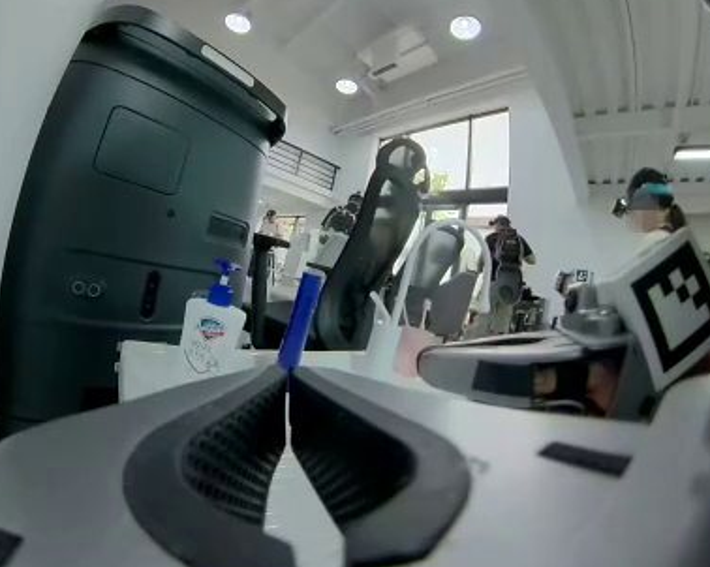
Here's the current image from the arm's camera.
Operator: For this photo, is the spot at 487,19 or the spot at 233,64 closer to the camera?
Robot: the spot at 233,64
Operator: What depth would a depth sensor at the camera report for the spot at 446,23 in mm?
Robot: 3826 millimetres
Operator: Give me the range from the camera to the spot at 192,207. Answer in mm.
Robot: 470 millimetres
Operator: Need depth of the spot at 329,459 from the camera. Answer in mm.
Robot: 89 millimetres
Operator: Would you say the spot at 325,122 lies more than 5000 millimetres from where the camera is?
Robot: yep
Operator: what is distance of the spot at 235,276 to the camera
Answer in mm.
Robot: 627 millimetres
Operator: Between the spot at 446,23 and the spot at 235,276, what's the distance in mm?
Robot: 5909 millimetres
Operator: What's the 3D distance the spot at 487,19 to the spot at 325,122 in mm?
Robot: 4328 millimetres
